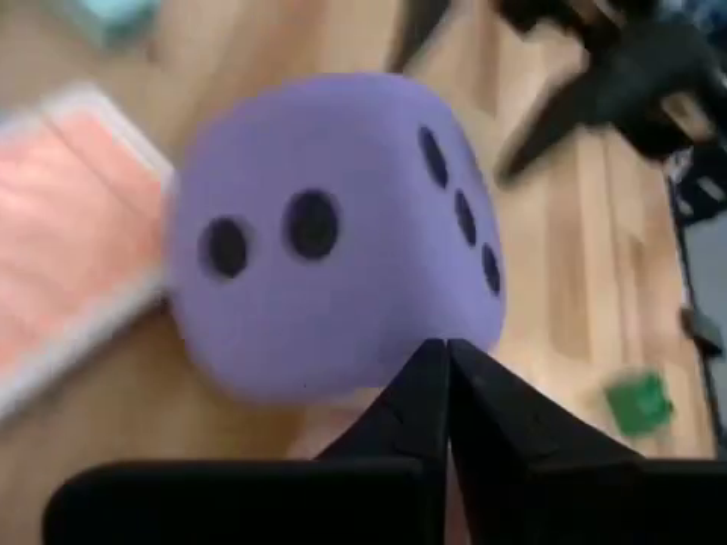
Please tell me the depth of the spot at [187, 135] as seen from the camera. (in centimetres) 20.0cm.
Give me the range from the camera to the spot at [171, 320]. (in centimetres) 17.2cm.
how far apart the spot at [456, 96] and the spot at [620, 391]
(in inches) 8.3in.
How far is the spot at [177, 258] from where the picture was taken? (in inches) 5.4in.
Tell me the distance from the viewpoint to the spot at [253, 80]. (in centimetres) 22.8cm.
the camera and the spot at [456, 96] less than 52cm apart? Yes.
